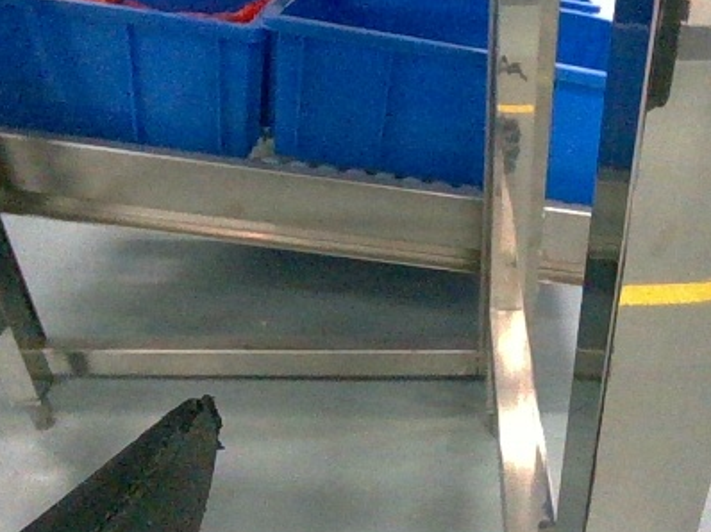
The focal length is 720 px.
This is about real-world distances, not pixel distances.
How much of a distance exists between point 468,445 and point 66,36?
66.1 cm

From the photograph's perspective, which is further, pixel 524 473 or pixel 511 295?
pixel 511 295

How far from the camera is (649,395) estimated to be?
0.205 meters

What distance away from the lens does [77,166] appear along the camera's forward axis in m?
0.870

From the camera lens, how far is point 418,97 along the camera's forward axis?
0.829 m

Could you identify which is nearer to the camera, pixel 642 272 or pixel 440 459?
pixel 642 272

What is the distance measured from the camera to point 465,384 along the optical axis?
95.1 cm

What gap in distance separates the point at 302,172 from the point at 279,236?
88 mm

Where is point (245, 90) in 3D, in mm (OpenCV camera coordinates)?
(-126, -205, 846)

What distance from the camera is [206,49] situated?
82.0 cm

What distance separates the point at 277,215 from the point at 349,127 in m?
0.136

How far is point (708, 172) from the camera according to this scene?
16.7 centimetres

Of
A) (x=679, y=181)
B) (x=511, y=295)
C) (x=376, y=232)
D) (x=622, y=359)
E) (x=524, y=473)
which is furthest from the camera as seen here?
(x=376, y=232)

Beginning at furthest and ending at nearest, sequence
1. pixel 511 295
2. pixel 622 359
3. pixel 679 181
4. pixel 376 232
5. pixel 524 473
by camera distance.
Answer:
pixel 376 232, pixel 511 295, pixel 524 473, pixel 622 359, pixel 679 181

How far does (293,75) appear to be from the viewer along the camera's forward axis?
32.74 inches

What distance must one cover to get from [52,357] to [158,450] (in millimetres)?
931

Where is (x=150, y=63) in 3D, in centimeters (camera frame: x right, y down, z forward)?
(-23.0, -23.1, 83.8)

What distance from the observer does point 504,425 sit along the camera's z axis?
63.5cm

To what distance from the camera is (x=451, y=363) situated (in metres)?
0.915

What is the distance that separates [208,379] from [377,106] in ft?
1.426

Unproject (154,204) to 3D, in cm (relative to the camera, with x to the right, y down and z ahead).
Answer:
(-23.7, -7.4, 88.5)

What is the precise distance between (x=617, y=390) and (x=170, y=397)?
83.8cm
